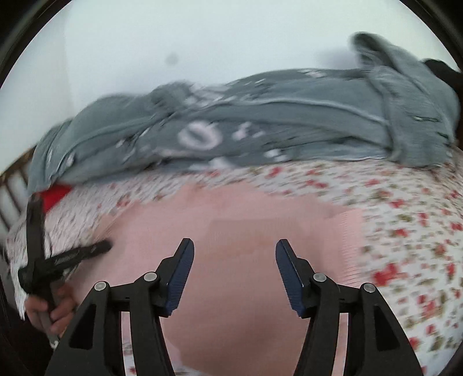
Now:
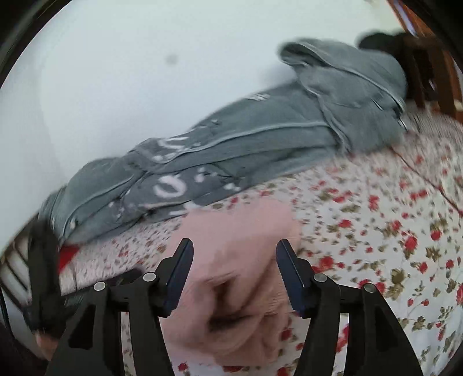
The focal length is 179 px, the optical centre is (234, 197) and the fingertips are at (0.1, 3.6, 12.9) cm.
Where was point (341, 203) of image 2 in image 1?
[397, 210]
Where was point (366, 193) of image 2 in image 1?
[417, 208]
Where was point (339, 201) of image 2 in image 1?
[394, 206]
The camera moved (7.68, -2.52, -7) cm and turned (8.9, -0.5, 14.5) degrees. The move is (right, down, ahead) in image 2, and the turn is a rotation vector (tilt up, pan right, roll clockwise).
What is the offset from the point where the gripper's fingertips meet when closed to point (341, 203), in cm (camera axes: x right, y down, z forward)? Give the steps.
In image 1: (397, 210)
Lens distortion: too large to triangulate
Depth ≈ 25.7 cm
Right of the camera ≈ 17.6 cm
Down from the camera ≈ 1.1 cm
From the fingertips = (right, down, depth) − fingertips = (17.6, 1.1, 25.7) − (0.1, 3.6, 12.9) = (17.5, -2.5, 12.8) cm
Between the fingers? no
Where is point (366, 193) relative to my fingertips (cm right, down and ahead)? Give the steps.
In image 1: (417, 208)
Lens distortion: too large to triangulate
Depth ≈ 24.5 cm
Right of the camera ≈ 22.4 cm
Down from the camera ≈ -0.6 cm
From the fingertips = (right, down, depth) − fingertips = (22.4, -0.6, 24.5) − (0.1, 3.6, 12.9) = (22.3, -4.2, 11.6) cm
Between the fingers? no
